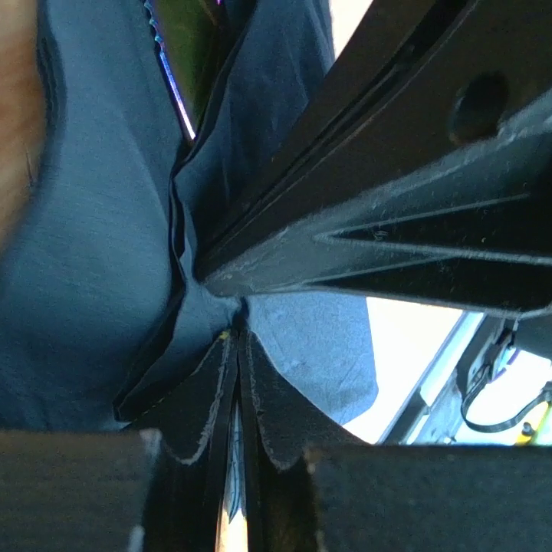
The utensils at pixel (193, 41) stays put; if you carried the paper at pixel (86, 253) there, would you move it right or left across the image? right
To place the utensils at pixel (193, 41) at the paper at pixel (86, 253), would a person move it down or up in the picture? down
